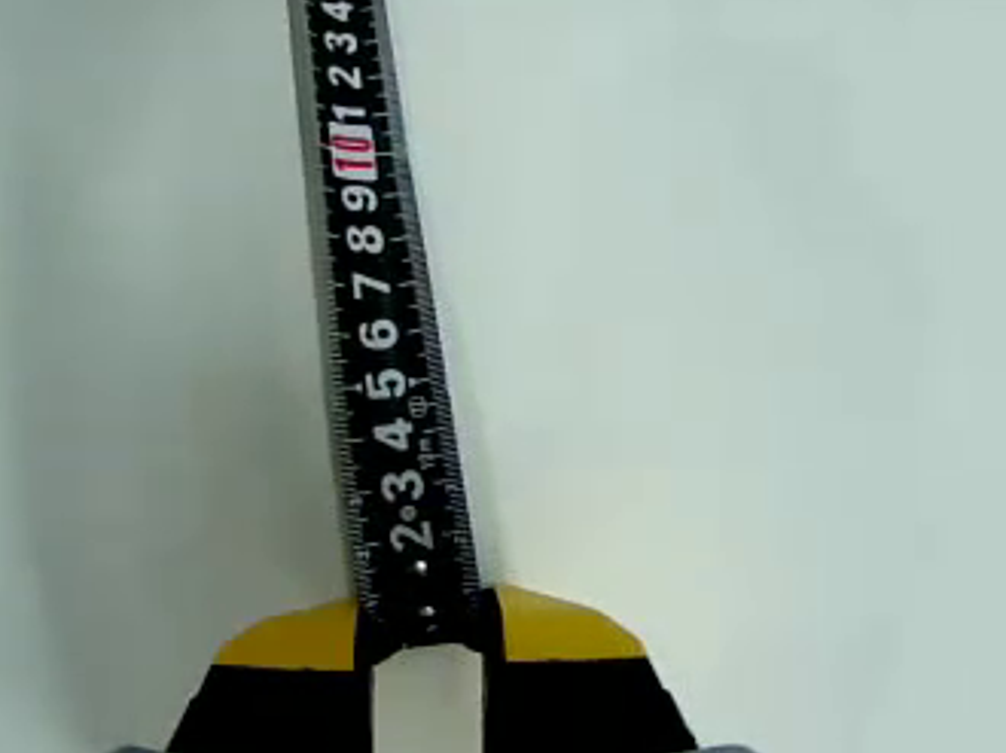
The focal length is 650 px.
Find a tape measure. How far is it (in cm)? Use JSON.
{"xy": [397, 455], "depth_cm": 11.9}
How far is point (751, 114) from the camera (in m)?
0.14
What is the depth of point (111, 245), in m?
0.14
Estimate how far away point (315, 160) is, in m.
0.14
